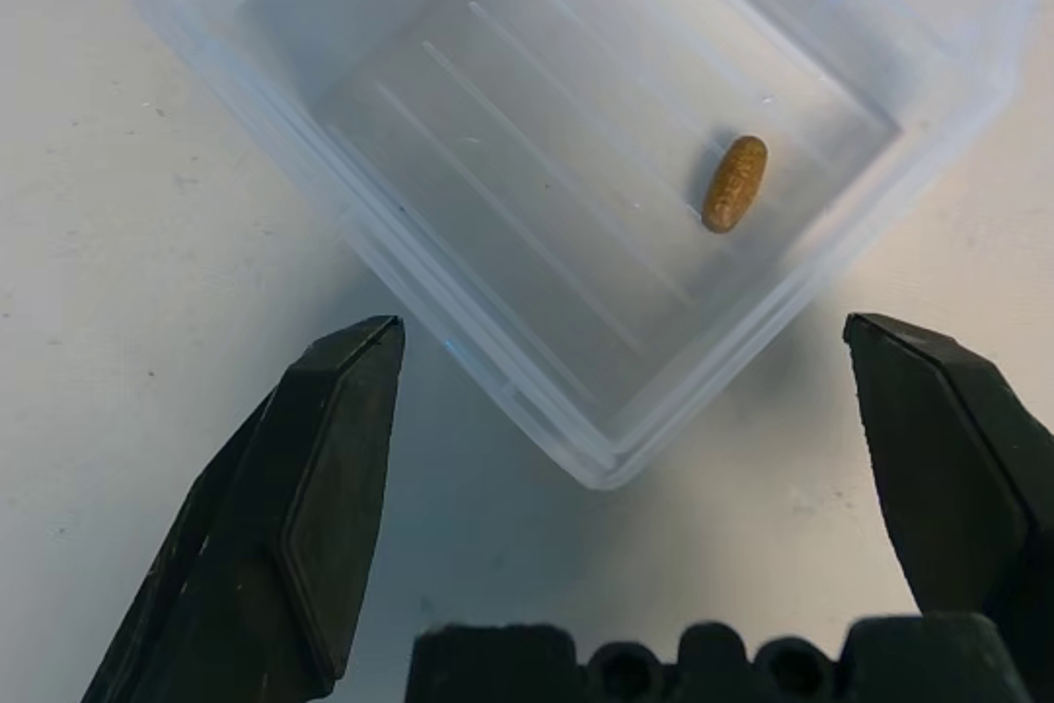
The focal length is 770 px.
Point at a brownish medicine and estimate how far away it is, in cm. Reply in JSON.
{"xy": [739, 176], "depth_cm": 14.8}
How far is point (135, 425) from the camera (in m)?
0.146
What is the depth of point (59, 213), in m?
0.158
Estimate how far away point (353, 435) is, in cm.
10.3
